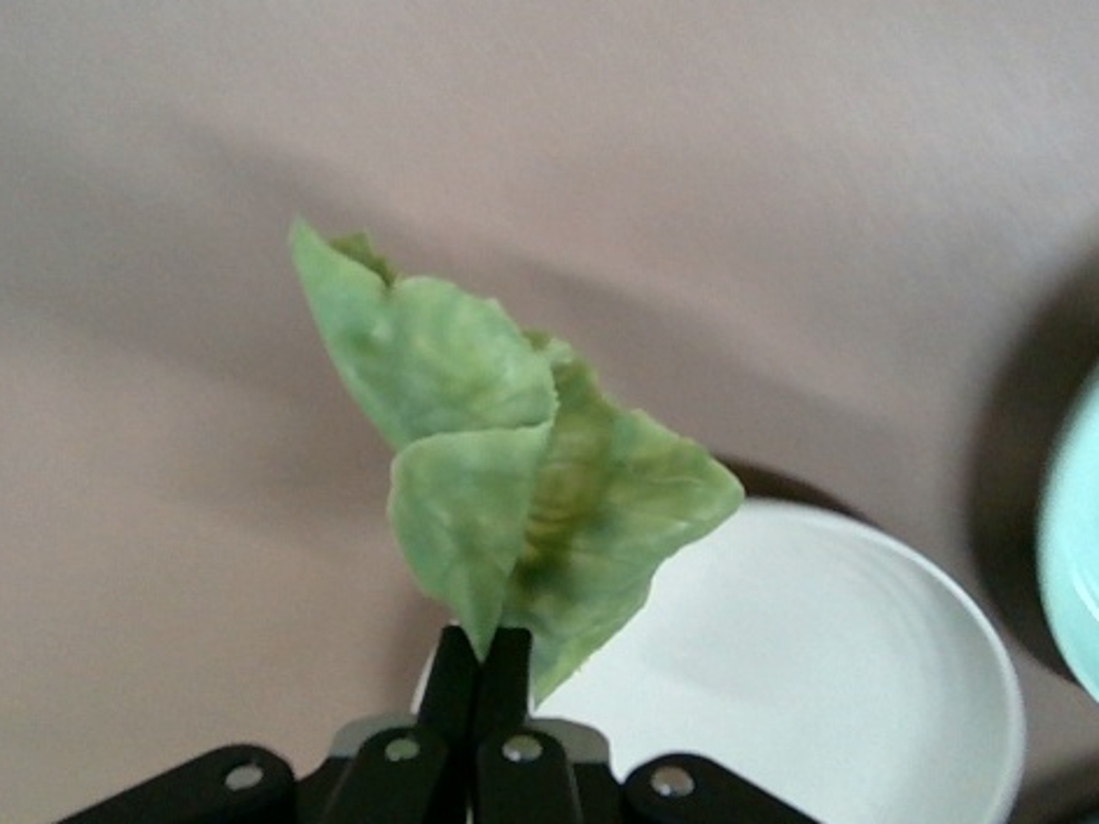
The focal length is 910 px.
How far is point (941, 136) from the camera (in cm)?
24.5
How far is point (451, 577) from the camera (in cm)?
15.2
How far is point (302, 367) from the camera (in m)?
0.27
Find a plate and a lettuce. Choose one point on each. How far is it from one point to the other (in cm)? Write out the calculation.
Plate: pixel (801, 650), depth ≈ 29.2 cm
Lettuce: pixel (542, 498), depth ≈ 15.6 cm
Gap in the image plane ≈ 10.9 cm
Depth gap = 29.2 - 15.6 = 13.6 cm
Straight-line distance = √(gap in the image plane² + depth gap²) = √(10.9² + 13.6²) = 17.4 cm
